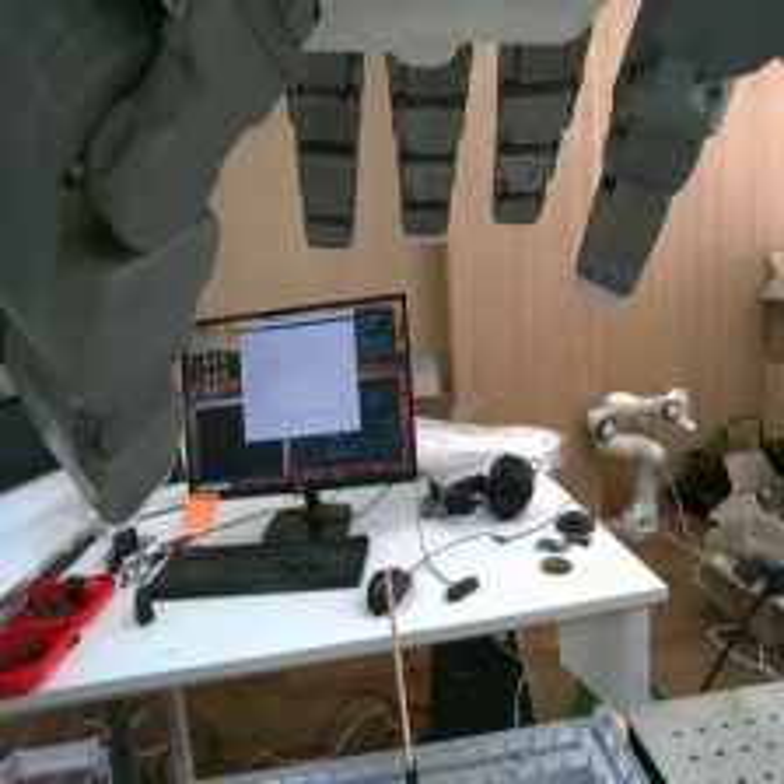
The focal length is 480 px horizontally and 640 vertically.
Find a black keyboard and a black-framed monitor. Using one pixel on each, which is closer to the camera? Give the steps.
Black keyboard: pixel (232, 568), depth ~ 97.3 cm
Black-framed monitor: pixel (306, 400), depth ~ 110.3 cm
Comparison: 97.3 < 110.3
Answer: black keyboard
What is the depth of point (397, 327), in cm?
108.5
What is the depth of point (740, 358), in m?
2.857
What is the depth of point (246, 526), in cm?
117.7
